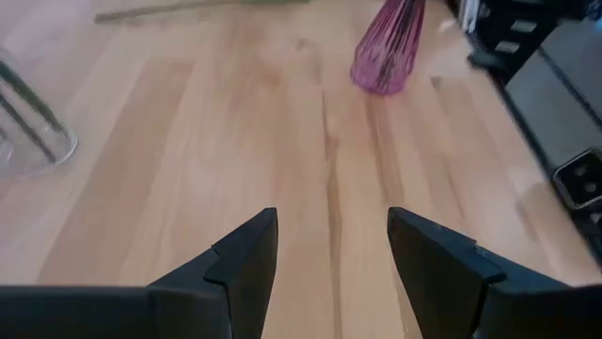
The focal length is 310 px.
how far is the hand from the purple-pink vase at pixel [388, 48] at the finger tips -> Something like 261mm.
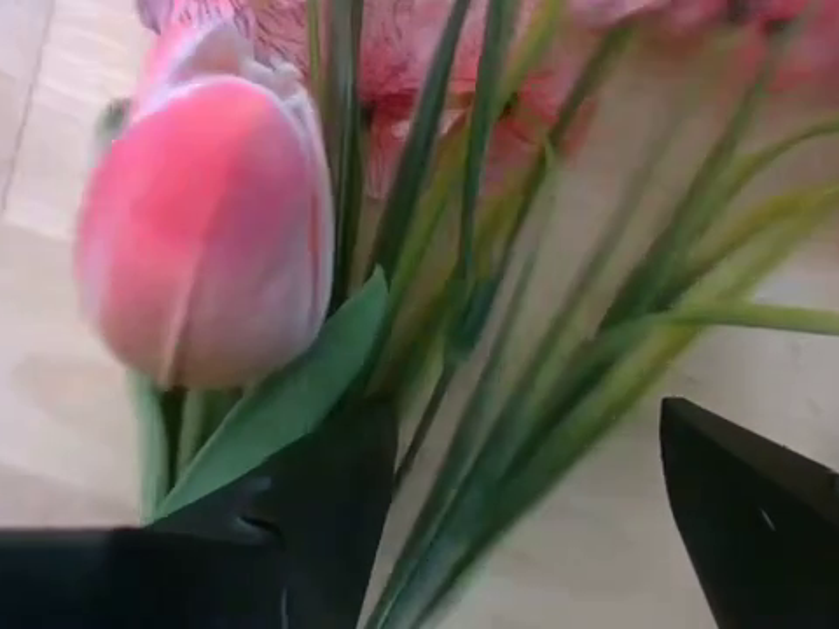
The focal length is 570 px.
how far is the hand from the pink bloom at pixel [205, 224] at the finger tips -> Something like 67mm.
